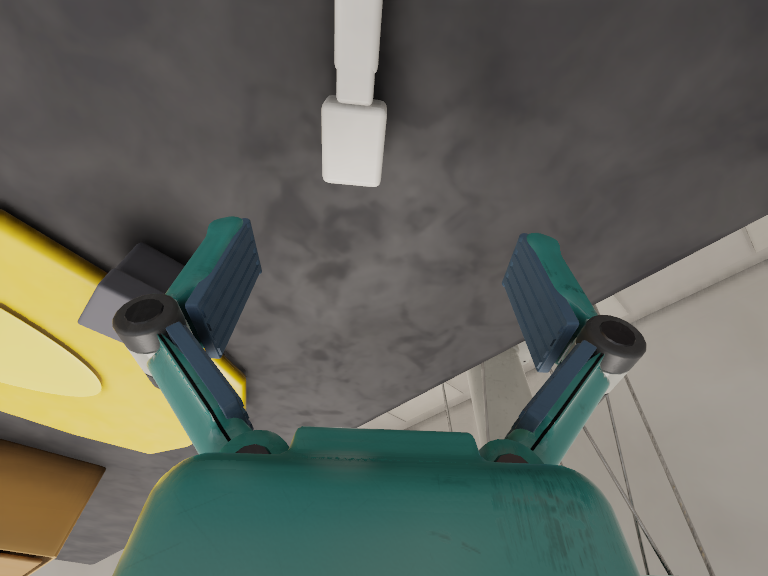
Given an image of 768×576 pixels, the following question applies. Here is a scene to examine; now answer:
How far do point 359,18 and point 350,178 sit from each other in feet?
0.184

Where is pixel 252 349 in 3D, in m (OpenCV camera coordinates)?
(-0.103, 0.048, 0.277)

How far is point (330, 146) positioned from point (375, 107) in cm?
2.4

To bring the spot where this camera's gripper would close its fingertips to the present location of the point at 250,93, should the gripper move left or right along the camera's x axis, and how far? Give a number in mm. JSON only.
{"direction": "left", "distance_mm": 59}

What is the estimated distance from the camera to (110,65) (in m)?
0.150

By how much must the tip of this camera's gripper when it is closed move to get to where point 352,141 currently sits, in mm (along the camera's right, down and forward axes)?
(-13, -46, 10)

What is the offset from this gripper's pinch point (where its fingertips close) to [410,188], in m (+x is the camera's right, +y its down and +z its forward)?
(0.014, -0.038, 0.050)

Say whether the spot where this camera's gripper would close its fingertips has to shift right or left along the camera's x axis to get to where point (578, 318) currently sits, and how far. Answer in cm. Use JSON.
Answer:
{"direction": "right", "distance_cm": 5.6}

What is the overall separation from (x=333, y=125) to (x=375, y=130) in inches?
0.66

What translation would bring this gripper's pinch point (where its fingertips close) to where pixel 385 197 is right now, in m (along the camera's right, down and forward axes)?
(0.001, -0.034, 0.054)

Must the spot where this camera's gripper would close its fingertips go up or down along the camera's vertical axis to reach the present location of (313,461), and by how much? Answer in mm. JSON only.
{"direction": "down", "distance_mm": 41}

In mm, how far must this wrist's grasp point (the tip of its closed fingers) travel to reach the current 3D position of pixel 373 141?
47

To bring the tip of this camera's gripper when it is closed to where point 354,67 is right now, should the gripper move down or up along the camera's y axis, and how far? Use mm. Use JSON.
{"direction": "up", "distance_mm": 66}

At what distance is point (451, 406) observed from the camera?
69.40 inches

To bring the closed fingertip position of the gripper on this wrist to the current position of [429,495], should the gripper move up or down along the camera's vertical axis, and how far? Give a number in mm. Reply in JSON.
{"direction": "down", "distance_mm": 44}

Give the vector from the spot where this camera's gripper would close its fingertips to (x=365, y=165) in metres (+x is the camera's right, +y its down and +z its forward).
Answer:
(-0.008, -0.038, 0.016)

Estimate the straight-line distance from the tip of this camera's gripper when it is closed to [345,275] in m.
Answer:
0.094

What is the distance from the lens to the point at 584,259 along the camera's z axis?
0.708 ft

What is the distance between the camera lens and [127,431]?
34.1cm

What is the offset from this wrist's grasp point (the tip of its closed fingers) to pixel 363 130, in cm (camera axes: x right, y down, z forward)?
(-0.8, -4.9, 0.7)
